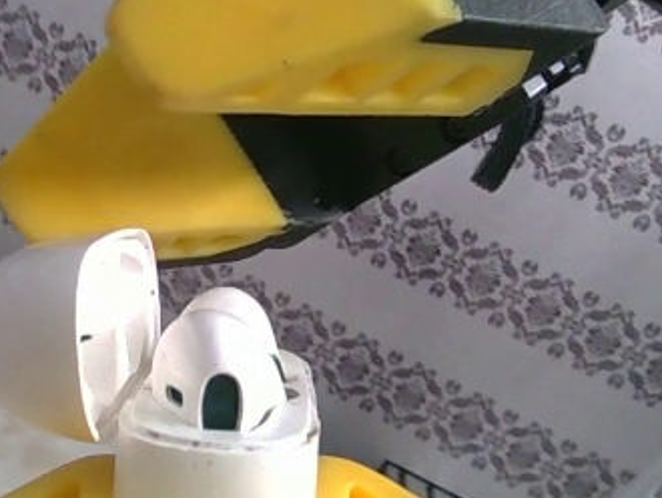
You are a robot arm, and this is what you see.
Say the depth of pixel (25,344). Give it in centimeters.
roughly 7.7 cm

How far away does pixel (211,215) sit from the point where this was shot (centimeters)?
roughly 15.6 cm

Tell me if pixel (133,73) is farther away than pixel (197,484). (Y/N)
Y

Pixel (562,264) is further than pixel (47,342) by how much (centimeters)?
roughly 65.5 cm

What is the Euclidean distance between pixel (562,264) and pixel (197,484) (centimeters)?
roughly 69.3 cm

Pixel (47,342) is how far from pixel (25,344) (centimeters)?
roughly 0.4 cm

